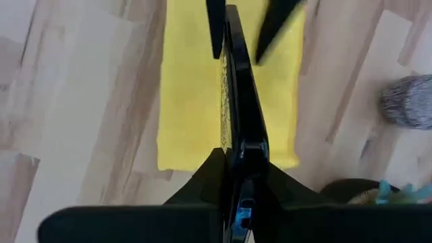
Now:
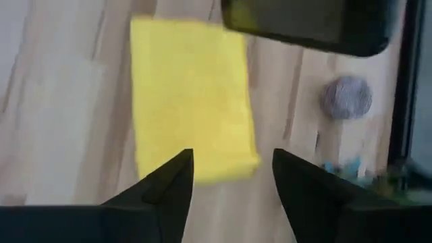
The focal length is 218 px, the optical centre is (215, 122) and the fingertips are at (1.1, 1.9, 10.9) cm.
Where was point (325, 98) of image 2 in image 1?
[387, 100]
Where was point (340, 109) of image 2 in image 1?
[407, 116]
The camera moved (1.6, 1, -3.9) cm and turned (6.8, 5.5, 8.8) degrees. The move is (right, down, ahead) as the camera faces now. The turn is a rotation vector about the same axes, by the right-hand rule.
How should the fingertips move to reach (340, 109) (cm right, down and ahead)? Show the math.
In image 1: (407, 116)
Lens distortion: small
Corrected for the turn = (407, 116) rotated by (-6.8, -5.5, -8.8) degrees = (371, 116)
Disparity in x = 371 − 340 = 31 px
Pixels from centre = 371 − 215 = 156 px
Depth = (focal length × move right − pixels from centre × move ahead) / disparity = (218 × 1.6 − 156 × (-3.9)) / 31 = (348.8 − (-608.4)) / 31 = 957.2 / 31 = 30.9 cm
Right of the camera ≈ 17.9 cm
Down from the camera ≈ -1.8 cm
From the fingertips = (right, down, depth) − fingertips = (17.9, -1.8, 30.9) − (1.1, 1.9, 10.9) = (16.8, -3.7, 20.0) cm
Between the fingers? no
